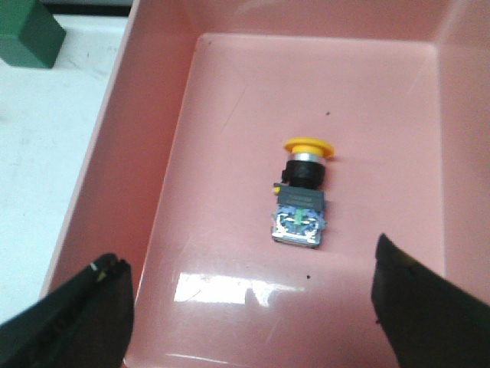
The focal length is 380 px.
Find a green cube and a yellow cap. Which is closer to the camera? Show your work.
Green cube: at (31, 34), depth ≈ 35.6 cm
Yellow cap: at (300, 145), depth ≈ 28.6 cm
Comparison: 28.6 < 35.6
Closer: yellow cap
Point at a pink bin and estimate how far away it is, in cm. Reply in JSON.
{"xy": [218, 80], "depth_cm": 35.5}
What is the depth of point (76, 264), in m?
0.221
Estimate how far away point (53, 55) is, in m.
0.384
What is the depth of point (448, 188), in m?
0.269
